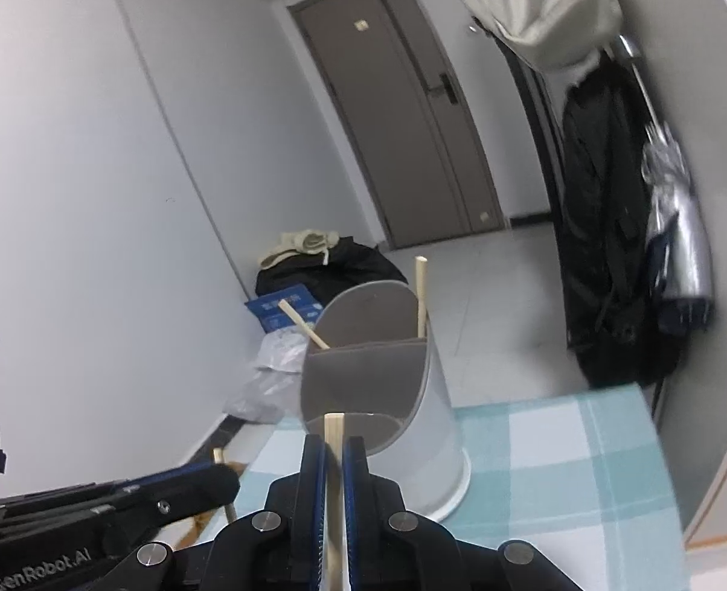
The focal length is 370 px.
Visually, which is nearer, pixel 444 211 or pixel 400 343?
pixel 400 343

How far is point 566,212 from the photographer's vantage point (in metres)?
0.403

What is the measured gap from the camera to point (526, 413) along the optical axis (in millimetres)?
339

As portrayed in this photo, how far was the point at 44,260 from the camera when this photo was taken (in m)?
0.729

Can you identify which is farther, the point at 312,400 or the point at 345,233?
the point at 345,233

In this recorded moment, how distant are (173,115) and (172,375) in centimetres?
101.2

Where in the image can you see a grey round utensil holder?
(441, 433)

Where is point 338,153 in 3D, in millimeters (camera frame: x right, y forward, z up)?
(-157, 2447, 992)

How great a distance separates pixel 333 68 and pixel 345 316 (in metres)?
2.521

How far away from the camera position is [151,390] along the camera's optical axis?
38.33 inches

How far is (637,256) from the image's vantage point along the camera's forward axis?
350mm

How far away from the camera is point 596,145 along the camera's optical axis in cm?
33.8

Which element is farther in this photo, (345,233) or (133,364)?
(345,233)

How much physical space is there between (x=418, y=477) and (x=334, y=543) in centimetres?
14.7

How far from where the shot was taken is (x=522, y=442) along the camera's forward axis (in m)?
0.307

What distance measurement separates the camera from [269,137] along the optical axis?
178.0 cm

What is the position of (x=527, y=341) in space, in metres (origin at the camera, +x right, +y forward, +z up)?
(0.550, 1.156, -0.138)

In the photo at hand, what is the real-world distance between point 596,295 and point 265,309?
1.205 metres
